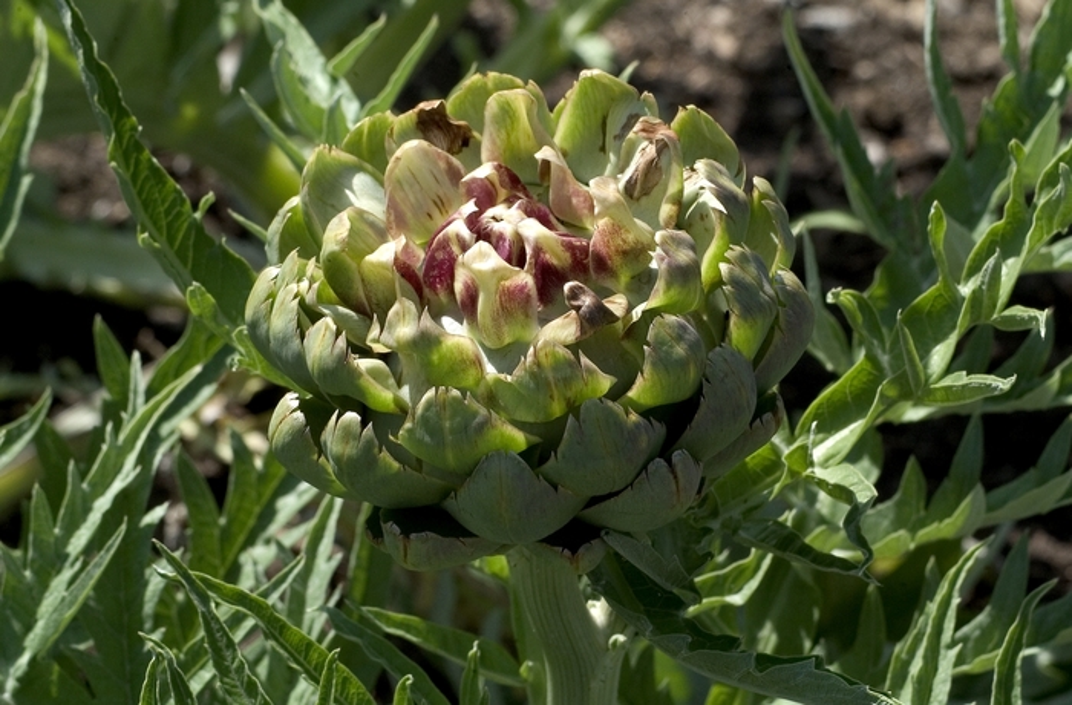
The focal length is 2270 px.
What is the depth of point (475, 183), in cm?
45.8
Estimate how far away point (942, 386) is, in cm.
48.7
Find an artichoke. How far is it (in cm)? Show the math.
Position in the image: (526, 319)
Opposite edges: (273, 365), (787, 268)
Apparent size = √((787 - 273)² + (365 - 268)²) = 523 px
Real size ≈ 10.2 cm
Depth = focal length · real size / apparent size = 2270 · 10.2 / 523 = 44.3 cm
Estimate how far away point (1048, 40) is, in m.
0.57
